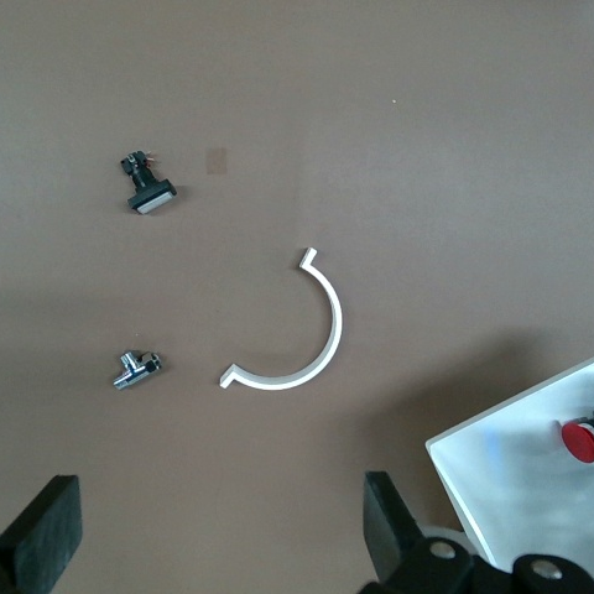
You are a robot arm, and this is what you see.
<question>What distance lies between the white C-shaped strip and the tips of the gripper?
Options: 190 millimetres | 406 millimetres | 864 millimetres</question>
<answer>406 millimetres</answer>
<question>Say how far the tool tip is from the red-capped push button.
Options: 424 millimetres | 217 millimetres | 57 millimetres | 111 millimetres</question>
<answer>424 millimetres</answer>
